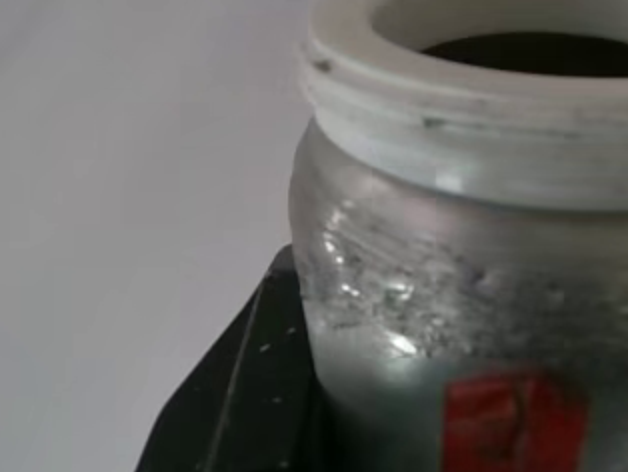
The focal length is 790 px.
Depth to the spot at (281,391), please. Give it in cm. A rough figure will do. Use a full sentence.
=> The spot at (281,391) has a depth from the camera of 7 cm.
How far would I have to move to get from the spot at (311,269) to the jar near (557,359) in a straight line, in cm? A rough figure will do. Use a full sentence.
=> Measured point to point, the spot at (311,269) and the jar near (557,359) are 2 cm apart.
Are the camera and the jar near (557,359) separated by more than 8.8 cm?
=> No
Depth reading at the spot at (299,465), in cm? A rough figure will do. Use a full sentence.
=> The distance from the camera to the spot at (299,465) comes out to 6 cm.
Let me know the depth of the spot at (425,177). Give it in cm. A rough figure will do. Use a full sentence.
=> The spot at (425,177) lies at roughly 5 cm from the camera.
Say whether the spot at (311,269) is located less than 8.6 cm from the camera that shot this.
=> Yes
